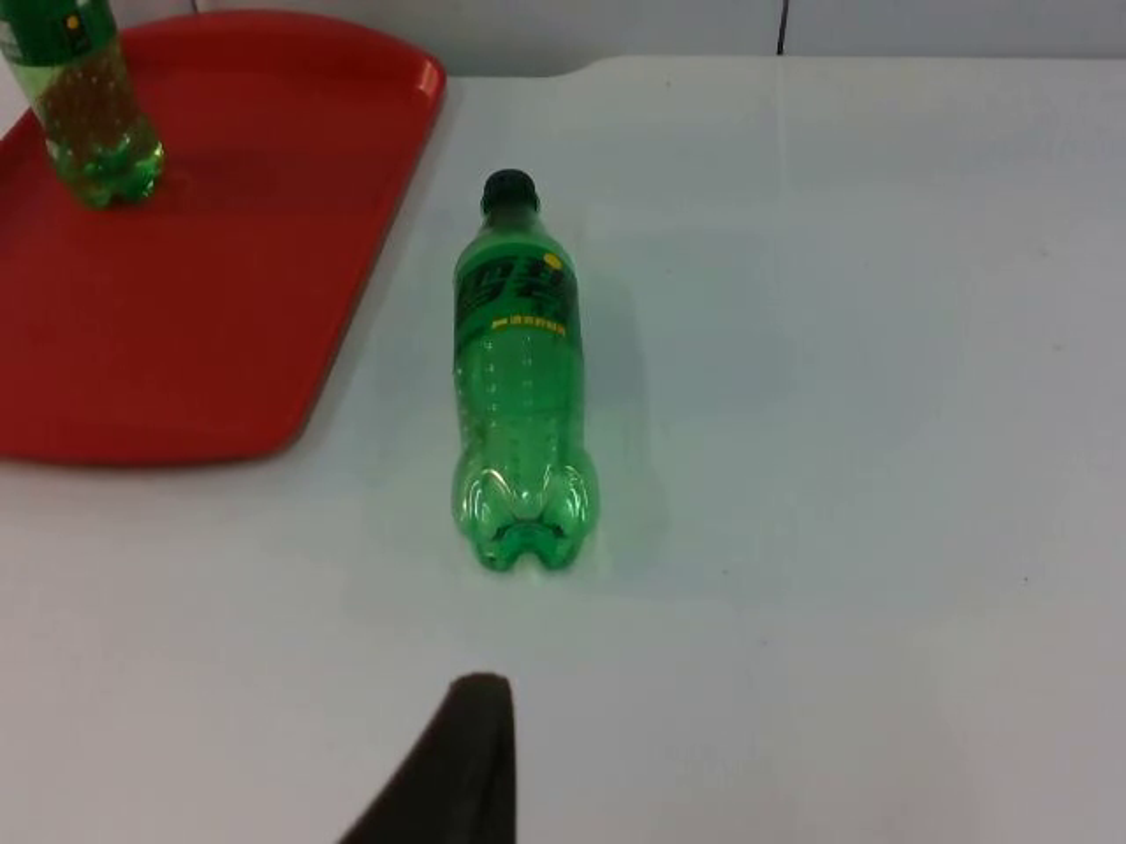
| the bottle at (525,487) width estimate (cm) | 5.8 |
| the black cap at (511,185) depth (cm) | 57.4 |
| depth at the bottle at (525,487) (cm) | 43.9 |
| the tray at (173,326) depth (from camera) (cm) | 56.6 |
